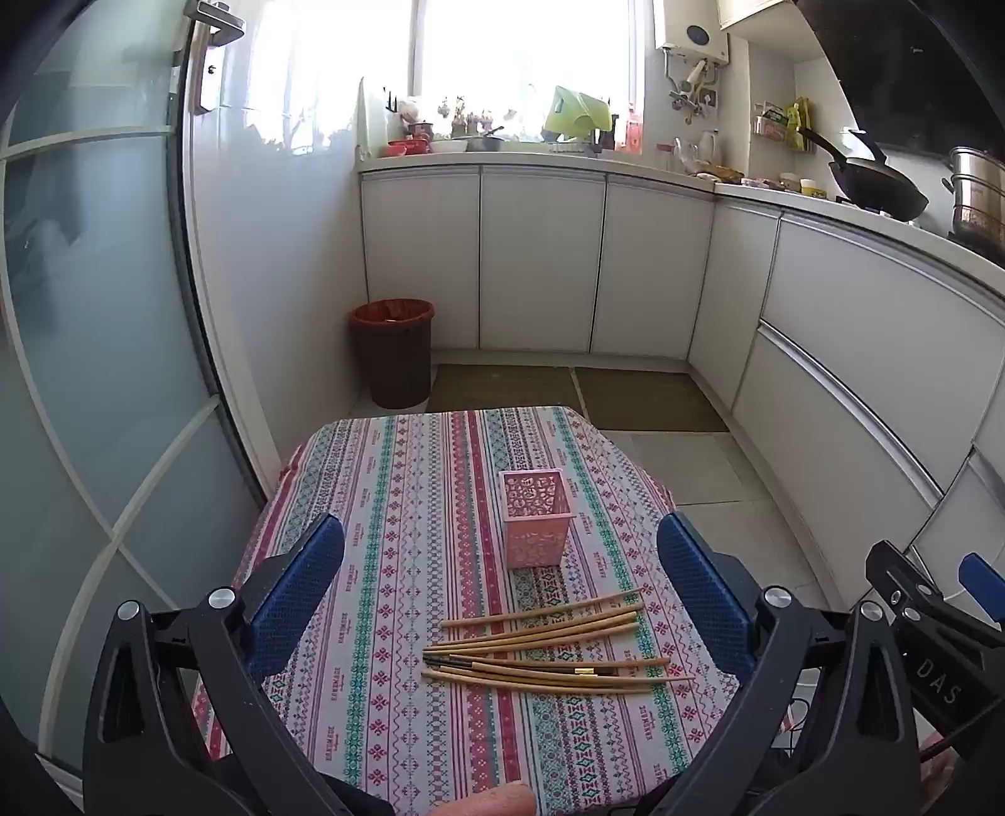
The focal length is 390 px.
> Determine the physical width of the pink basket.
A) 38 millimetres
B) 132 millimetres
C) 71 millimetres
C) 71 millimetres
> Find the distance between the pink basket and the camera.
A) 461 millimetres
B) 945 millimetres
A) 461 millimetres
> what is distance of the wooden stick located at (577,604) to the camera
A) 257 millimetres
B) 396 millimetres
B) 396 millimetres
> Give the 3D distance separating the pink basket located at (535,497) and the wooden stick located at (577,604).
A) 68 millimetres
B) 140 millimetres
B) 140 millimetres
